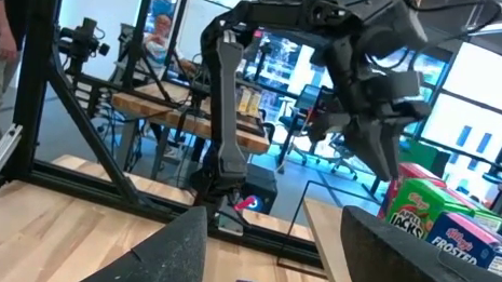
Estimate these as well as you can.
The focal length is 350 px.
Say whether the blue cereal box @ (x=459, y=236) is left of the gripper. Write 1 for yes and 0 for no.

0

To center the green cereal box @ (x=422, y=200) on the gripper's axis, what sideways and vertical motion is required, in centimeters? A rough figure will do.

Right 20 cm and down 13 cm

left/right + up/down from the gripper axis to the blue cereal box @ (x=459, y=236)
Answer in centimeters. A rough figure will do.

Right 18 cm and down 12 cm

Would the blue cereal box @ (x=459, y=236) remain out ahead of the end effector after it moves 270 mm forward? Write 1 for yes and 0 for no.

0

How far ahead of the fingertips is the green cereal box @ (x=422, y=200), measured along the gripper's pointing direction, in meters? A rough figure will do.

0.29 m

